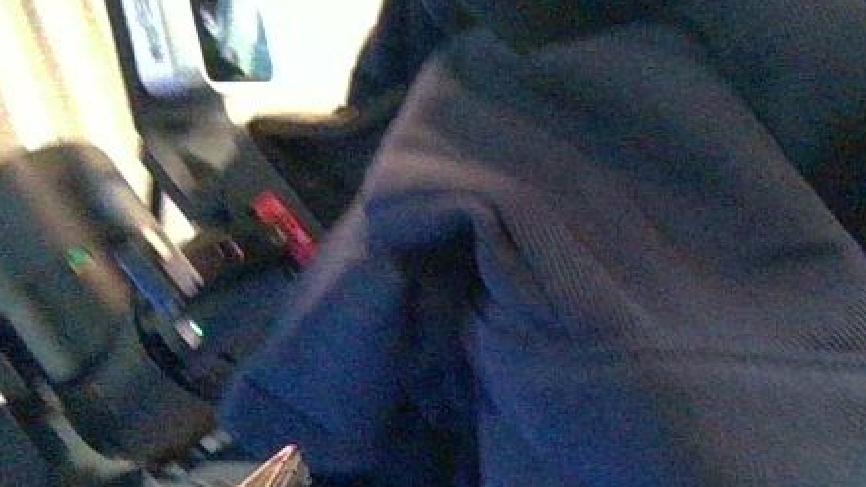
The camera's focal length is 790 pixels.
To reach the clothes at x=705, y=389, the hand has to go right.
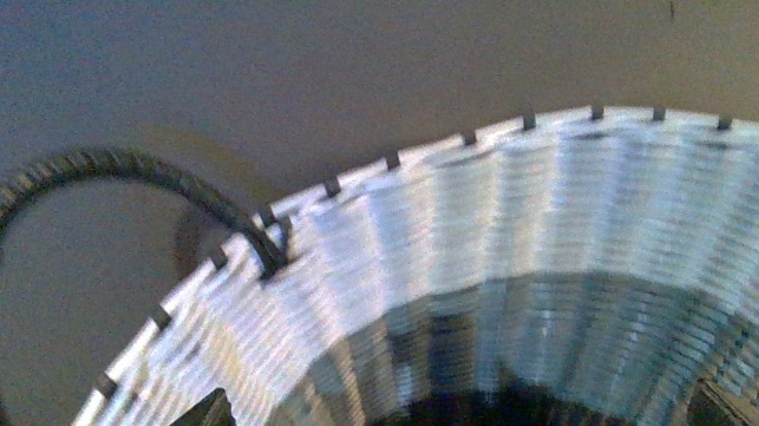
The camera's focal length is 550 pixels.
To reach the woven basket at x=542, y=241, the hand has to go right.
